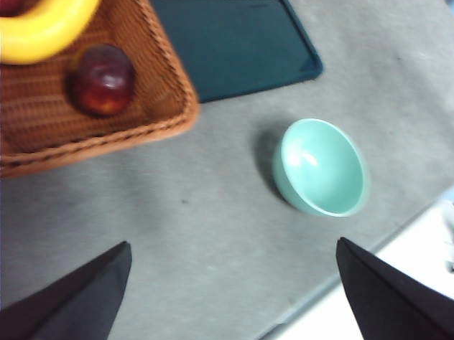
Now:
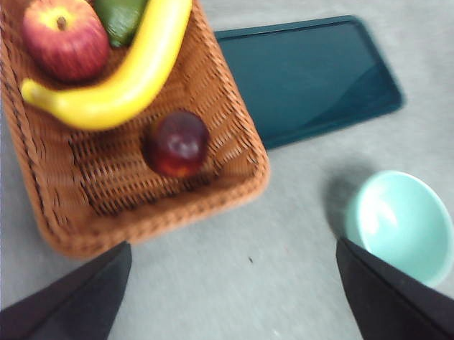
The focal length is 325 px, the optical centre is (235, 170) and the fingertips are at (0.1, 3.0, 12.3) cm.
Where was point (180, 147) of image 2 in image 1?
[104, 77]
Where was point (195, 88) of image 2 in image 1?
[121, 35]
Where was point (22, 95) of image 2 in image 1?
out of view
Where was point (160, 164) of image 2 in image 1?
[83, 95]
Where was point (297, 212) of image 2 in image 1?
[229, 160]
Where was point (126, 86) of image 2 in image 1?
[47, 21]
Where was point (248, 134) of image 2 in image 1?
[176, 73]
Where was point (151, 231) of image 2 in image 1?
[73, 152]
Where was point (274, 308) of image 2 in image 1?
[208, 245]
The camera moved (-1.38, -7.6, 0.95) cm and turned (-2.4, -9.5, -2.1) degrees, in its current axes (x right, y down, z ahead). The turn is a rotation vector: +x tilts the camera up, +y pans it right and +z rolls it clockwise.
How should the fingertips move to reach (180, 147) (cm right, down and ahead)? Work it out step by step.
In image 1: (104, 77)
Lens distortion: small
With the camera's turn undone = (104, 77) rotated by (2.4, 9.5, 2.1) degrees = (166, 63)
Shift in y = 63 - 147 = -84 px
Pixels from centre = 63 - 170 = -107 px
Depth = (focal length × move down - pixels from centre × move ahead) / shift = (325 × (-7.6) - (-107) × 0.95) / (-84) = (-2470 - (-101.65)) / (-84) = -2368.35 / (-84) = 28.2 cm
Right of the camera = (x - centre x) × depth / focal length = (180 - 235) × 28.2 / 325 = -4.8 cm
Down from the camera = (y - centre y) × depth / focal length = (147 - 170) × 28.2 / 325 = -2.0 cm
Offset = (right, down, depth) - fingertips = (-4.8, -2.0, 28.2) - (0.1, 3.0, 12.3) = (-4.9, -5.0, 15.9) cm
Would closing now pinch that exact spot? no
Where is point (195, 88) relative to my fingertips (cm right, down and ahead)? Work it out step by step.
In image 1: (121, 35)
Lens distortion: small
With the camera's turn undone = (121, 35) rotated by (2.4, 9.5, 2.1) degrees = (182, 22)
Shift in y = 22 - 88 = -66 px
Pixels from centre = 22 - 170 = -148 px
Depth = (focal length × move down - pixels from centre × move ahead) / shift = (325 × (-7.6) - (-148) × 0.95) / (-66) = (-2470 - (-140.6)) / (-66) = -2329.4 / (-66) = 35.3 cm
Right of the camera = (x - centre x) × depth / focal length = (195 - 235) × 35.3 / 325 = -4.3 cm
Down from the camera = (y - centre y) × depth / focal length = (88 - 170) × 35.3 / 325 = -8.9 cm
Offset = (right, down, depth) - fingertips = (-4.3, -8.9, 35.3) - (0.1, 3.0, 12.3) = (-4.4, -11.9, 23.0) cm
Would closing now pinch that exact spot? no
